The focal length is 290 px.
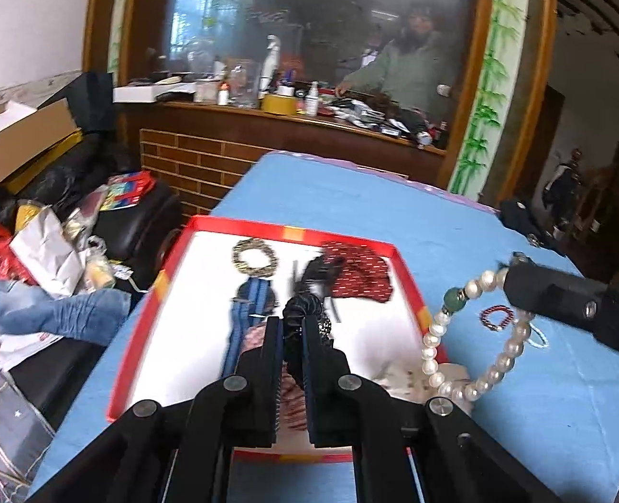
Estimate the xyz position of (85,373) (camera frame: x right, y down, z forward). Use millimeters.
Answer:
(-528, 295, 505)

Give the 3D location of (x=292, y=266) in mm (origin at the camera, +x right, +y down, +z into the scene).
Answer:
(-20, 17, 338)

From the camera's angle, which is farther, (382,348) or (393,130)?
(393,130)

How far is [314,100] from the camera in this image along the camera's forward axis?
0.80 m

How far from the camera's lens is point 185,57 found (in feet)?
3.02

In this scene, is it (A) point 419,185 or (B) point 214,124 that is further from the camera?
(B) point 214,124

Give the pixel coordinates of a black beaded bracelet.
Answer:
[302,312]

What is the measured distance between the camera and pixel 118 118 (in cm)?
92.5

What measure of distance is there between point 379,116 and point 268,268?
0.72 m

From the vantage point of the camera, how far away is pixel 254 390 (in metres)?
0.08

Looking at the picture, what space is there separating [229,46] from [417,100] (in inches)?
28.04

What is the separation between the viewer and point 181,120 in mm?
858

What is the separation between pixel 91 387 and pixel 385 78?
107.1 centimetres

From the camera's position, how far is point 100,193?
78.3 cm

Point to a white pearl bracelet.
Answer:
[469,350]

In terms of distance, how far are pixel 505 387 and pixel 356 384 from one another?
11.33 inches

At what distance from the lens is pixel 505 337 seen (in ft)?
1.03

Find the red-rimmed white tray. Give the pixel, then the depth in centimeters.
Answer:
(410,283), 32.6 centimeters

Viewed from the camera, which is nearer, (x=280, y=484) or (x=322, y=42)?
(x=280, y=484)

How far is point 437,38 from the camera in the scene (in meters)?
0.73
